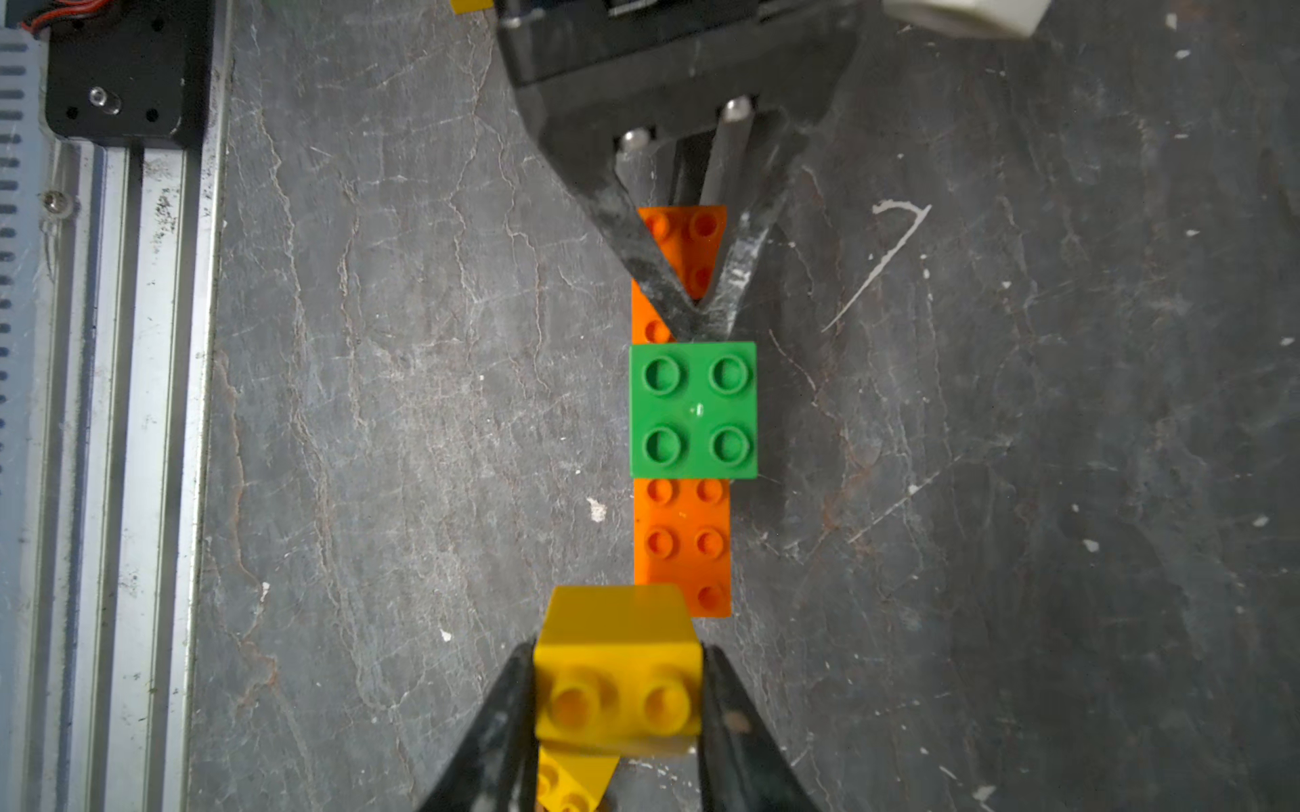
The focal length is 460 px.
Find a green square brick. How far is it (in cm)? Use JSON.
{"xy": [692, 384], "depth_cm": 11.2}
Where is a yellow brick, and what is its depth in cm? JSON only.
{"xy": [616, 655], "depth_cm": 8.3}
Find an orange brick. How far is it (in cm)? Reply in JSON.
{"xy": [679, 509], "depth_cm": 14.5}
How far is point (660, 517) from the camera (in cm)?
14.5
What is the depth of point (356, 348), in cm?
21.5
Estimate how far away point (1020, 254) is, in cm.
20.1
